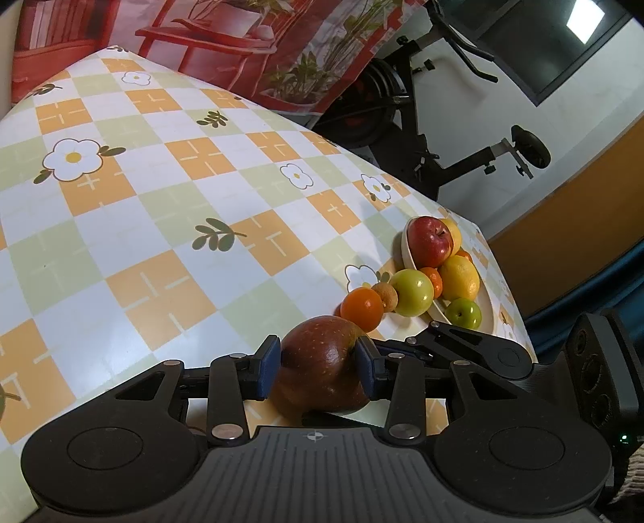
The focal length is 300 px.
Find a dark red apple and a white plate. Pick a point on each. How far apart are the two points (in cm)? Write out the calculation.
Dark red apple: pixel (430, 240), depth ~ 31.7 cm
White plate: pixel (437, 311), depth ~ 30.2 cm
Difference across the image ~ 7.7 cm
Depth difference = 31.7 - 30.2 = 1.5 cm
Total distance = sqrt(difference across the image**2 + depth difference**2) = sqrt(7.7**2 + 1.5**2) = 7.8 cm
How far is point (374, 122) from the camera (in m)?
1.230
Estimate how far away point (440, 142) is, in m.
1.335
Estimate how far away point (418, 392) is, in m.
0.077
